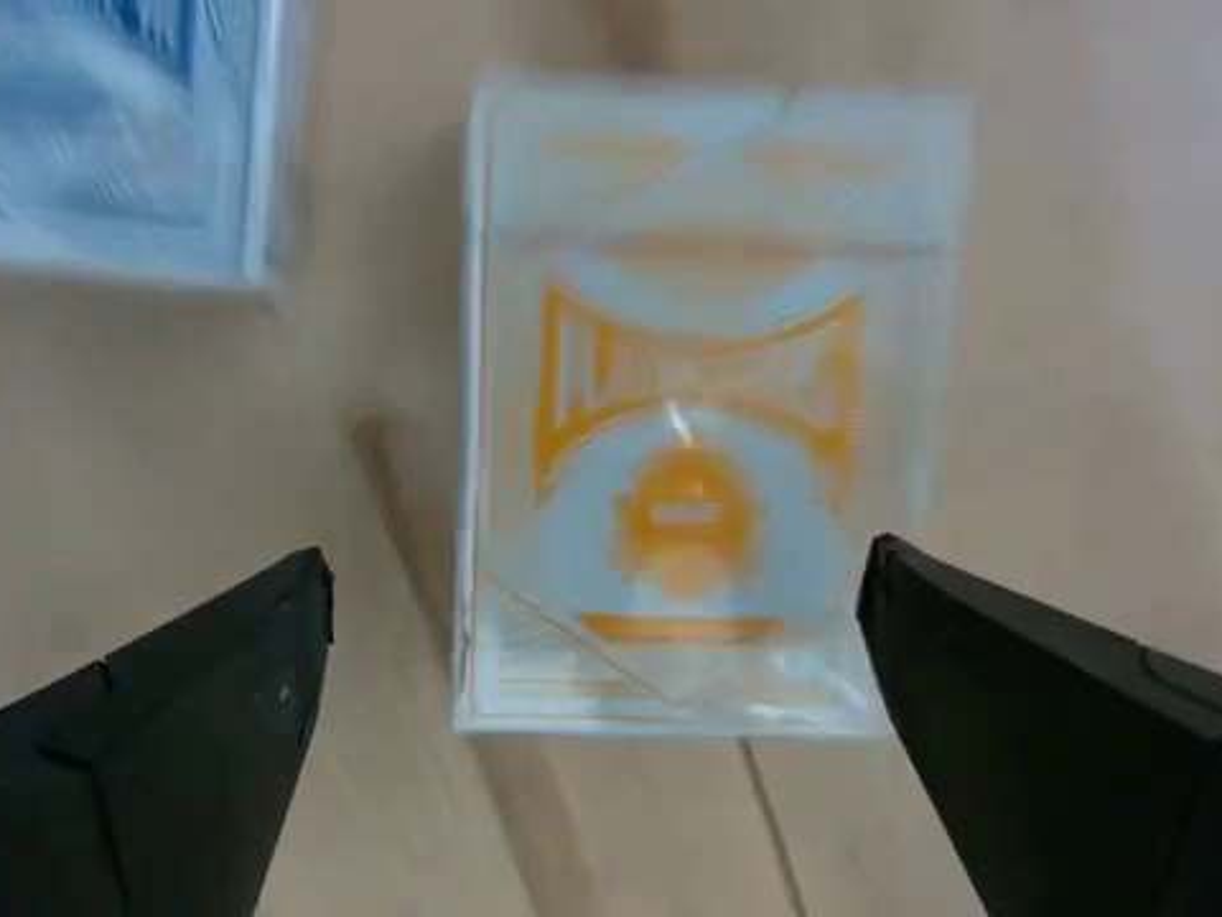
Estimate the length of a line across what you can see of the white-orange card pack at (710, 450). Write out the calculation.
Physical size ≈ 8.9 cm
Edge pixels: (704, 732), (719, 91)
Size in the image = √((719 - 704)² + (732 - 91)²) = 641 px
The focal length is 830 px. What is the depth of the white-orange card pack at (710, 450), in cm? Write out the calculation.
Depth = focal length · physical size / size in the image = 830 · 8.9 / 641 = 11.5 cm
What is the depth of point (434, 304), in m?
0.132
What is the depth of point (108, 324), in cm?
13.1
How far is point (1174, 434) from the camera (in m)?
0.138
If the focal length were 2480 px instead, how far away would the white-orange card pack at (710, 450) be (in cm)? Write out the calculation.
Depth = focal length · physical size / size in the image = 2480 · 8.9 / 641 = 34.4 cm
